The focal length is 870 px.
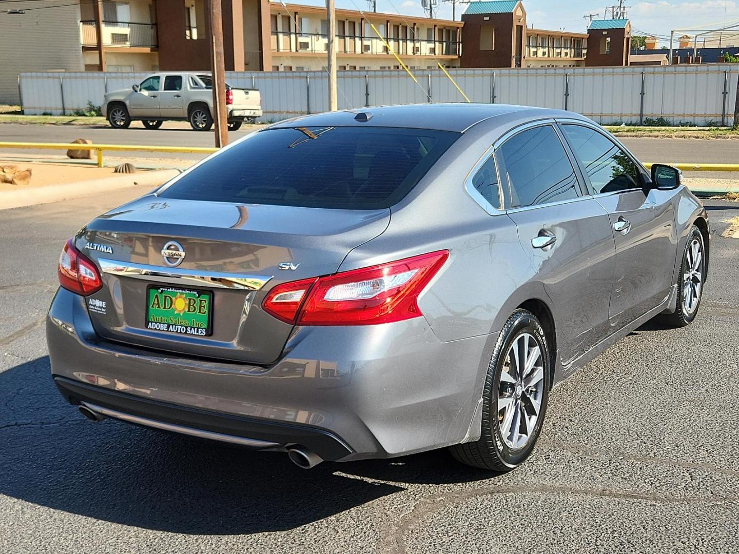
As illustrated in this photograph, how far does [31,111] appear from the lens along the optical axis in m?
41.6

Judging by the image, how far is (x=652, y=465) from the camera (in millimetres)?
4008

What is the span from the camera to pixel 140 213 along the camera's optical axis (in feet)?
12.1

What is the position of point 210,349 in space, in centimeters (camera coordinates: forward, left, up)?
(332, 61, -28)

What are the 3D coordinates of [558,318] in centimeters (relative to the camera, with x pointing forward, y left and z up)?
(420, -92, -20)

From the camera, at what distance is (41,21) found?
46.9 m

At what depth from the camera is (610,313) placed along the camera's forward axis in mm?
4824

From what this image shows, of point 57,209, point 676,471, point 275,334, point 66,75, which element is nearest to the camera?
point 275,334

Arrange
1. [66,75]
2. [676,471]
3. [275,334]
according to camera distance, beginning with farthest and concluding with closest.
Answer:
[66,75]
[676,471]
[275,334]

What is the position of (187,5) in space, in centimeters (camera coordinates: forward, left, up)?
(4834, 1018, 1514)

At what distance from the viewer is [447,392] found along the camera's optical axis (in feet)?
11.2

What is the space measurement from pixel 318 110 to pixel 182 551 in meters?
33.1

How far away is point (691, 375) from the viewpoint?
5293 mm

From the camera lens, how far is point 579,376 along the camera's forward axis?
17.5 feet

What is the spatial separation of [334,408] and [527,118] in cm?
213

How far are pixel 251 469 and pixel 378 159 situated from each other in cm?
156

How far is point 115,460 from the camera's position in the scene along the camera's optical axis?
4.12 m

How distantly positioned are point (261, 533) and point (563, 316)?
181 centimetres

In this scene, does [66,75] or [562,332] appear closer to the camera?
[562,332]

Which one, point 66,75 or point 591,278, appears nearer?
point 591,278

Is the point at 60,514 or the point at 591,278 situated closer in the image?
the point at 60,514

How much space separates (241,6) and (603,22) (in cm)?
4393

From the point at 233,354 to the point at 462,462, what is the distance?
3.94 feet
